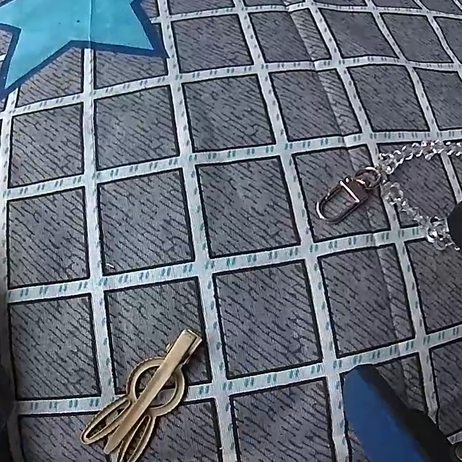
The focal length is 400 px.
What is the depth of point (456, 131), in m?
0.152
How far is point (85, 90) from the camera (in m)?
0.170
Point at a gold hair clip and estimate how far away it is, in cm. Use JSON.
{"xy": [124, 421], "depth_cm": 13.0}
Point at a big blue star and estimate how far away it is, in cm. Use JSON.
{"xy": [88, 4], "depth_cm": 18.8}
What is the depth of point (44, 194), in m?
0.157
